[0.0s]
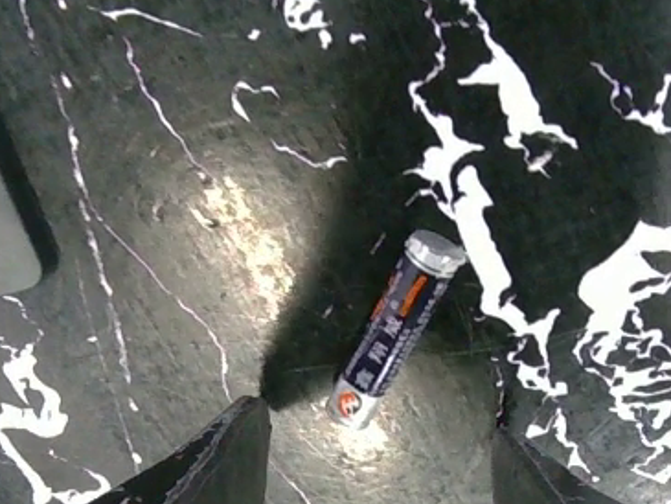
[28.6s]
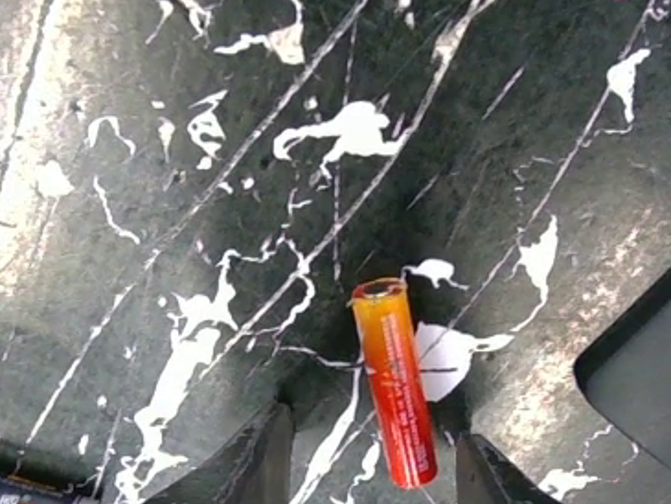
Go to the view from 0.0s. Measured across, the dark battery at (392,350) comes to 1 centimetre.
